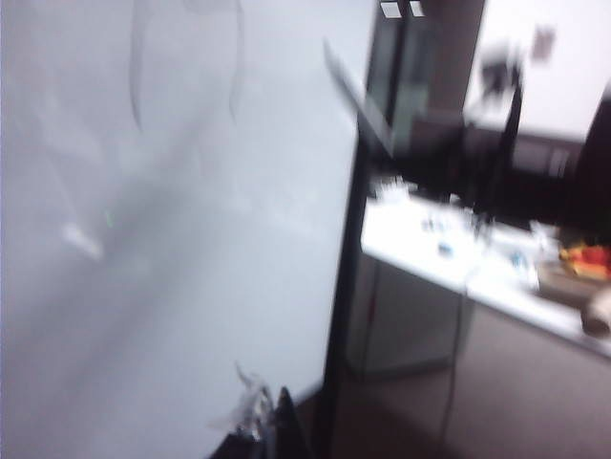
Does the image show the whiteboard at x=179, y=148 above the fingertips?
Yes.
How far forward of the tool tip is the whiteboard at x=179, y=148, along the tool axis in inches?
12.8 inches.
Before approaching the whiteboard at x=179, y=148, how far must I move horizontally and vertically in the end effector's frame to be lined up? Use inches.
4.7 inches left / 2.0 inches down.
